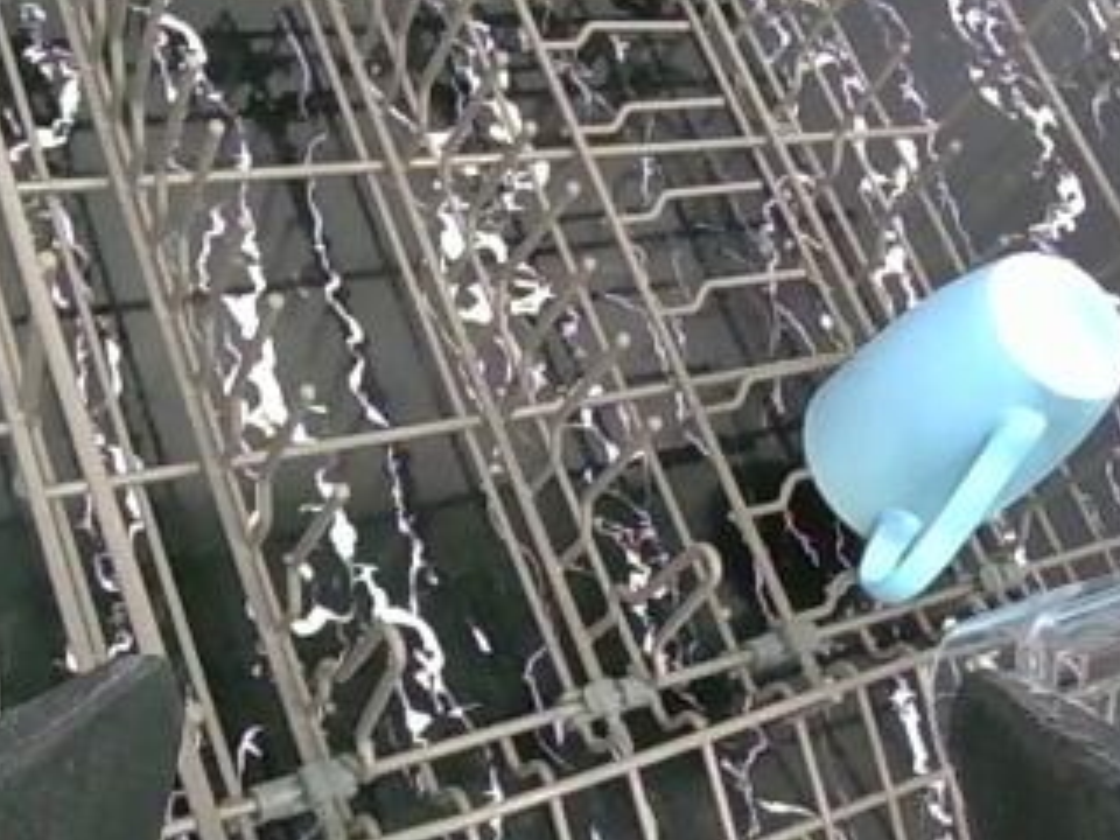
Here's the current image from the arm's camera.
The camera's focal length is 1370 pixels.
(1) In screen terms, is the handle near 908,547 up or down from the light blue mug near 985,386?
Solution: down
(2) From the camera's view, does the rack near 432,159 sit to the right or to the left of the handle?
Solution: left
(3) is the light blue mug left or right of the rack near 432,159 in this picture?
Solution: right
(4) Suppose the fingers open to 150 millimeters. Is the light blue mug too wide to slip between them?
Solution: no
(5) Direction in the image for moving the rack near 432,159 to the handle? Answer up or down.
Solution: down
